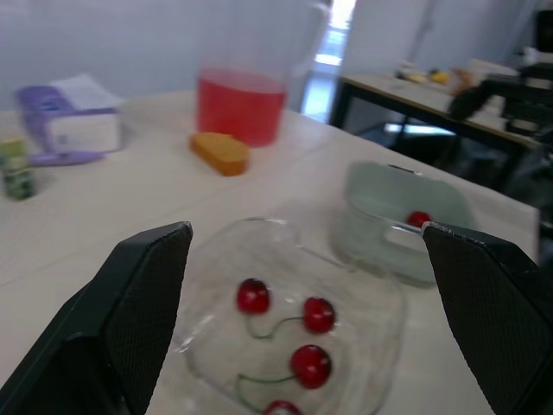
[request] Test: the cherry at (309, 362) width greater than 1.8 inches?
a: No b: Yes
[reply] a
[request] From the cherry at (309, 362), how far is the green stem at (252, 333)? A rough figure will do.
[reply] 2 inches.
